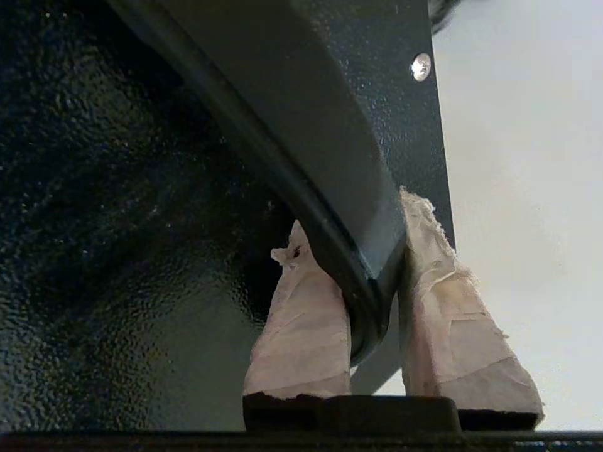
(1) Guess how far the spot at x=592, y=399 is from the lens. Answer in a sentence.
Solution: I'd estimate 318 mm.
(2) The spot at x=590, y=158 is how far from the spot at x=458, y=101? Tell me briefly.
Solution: Close to 138 mm.
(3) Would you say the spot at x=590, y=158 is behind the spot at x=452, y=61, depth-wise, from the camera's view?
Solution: no
